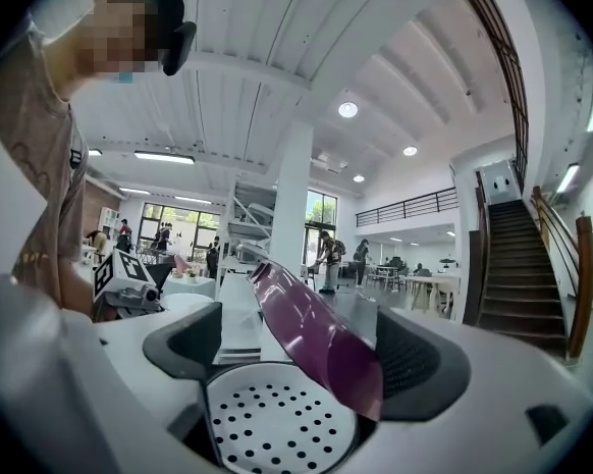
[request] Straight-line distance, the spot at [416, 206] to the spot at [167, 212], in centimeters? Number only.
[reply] 1066.2
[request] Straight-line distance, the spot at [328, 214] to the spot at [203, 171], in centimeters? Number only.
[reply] 617.5
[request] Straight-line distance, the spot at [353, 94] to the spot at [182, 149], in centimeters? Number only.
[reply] 520.6
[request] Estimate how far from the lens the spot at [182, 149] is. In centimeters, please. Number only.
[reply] 230.0
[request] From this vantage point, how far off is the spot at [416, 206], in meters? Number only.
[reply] 5.276
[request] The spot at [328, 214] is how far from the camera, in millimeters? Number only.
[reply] 7951
